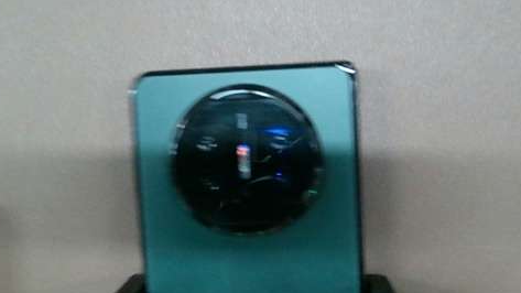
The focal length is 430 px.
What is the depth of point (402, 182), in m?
0.145
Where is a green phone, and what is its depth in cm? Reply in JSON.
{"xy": [249, 221], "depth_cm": 12.8}
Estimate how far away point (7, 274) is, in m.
0.147
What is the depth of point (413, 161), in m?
0.144
